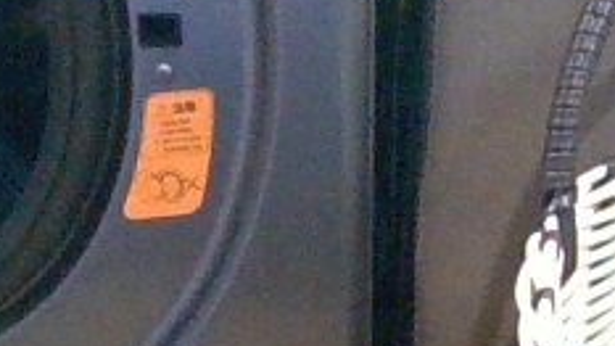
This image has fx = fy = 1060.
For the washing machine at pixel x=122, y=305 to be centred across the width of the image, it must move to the right.
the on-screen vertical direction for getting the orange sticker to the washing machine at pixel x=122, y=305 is down
